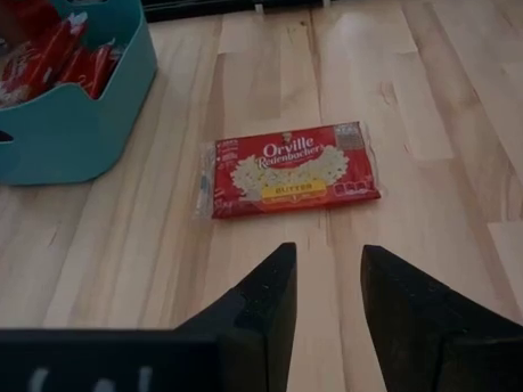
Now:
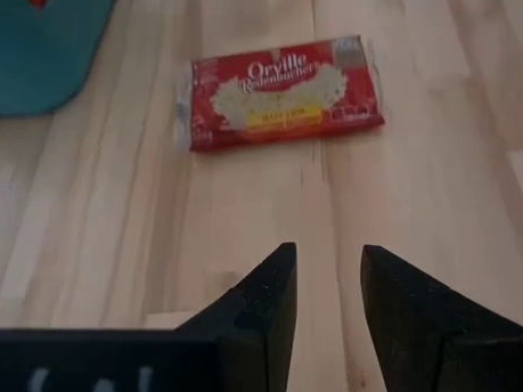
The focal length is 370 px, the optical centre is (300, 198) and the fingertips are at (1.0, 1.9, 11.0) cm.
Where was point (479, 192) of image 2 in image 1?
[463, 258]
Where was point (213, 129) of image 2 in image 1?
[232, 199]
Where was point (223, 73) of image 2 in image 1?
[242, 152]
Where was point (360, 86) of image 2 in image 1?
[359, 165]
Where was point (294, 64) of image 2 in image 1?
[303, 145]
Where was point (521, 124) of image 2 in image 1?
[497, 200]
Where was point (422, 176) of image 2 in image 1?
[413, 244]
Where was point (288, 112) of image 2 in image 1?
[298, 186]
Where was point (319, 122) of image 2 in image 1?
[324, 195]
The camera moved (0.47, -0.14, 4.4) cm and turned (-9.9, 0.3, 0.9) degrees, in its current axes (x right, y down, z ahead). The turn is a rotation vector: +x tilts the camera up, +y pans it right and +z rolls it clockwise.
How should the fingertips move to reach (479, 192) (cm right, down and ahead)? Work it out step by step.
Match in image 1: (463, 258)
Lens distortion: small
Without the rotation = (463, 258) rotated by (9.9, -0.3, -0.9) degrees = (459, 191)
Disparity in x = 459 - 479 = -20 px
Pixels from centre = 459 - 300 = 159 px
Depth = (focal length · move right - pixels from centre · move ahead) / disparity = (370 · 0.47 - 159 · 4.4) / (-20) = (173.9 - 699.6) / (-20) = -525.7 / (-20) = 26.3 cm
Right of the camera = (x - centre x) · depth / focal length = (479 - 300) · 26.3 / 370 = 12.7 cm
Down from the camera = (y - centre y) · depth / focal length = (192 - 198) · 26.3 / 370 = -0.4 cm
Offset = (right, down, depth) - fingertips = (12.7, -0.4, 26.3) - (1.0, 1.9, 11.0) = (11.7, -2.3, 15.3) cm
Is that point where the fingertips would close? no
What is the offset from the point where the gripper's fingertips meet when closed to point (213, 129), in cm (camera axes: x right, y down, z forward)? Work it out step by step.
Match in image 1: (232, 199)
Lens distortion: small
Without the rotation = (232, 199) rotated by (9.9, -0.3, -0.9) degrees = (229, 136)
Disparity in x = 229 - 213 = 16 px
Pixels from centre = 229 - 300 = -71 px
Depth = (focal length · move right - pixels from centre · move ahead) / disparity = (370 · 0.47 - (-71) · 4.4) / 16 = (173.9 - (-312.4)) / 16 = 486.3 / 16 = 30.4 cm
Right of the camera = (x - centre x) · depth / focal length = (213 - 300) · 30.4 / 370 = -7.1 cm
Down from the camera = (y - centre y) · depth / focal length = (129 - 198) · 30.4 / 370 = -5.7 cm
Offset = (right, down, depth) - fingertips = (-7.1, -5.7, 30.4) - (1.0, 1.9, 11.0) = (-8.1, -7.6, 19.4) cm
Is that point where the fingertips would close? no
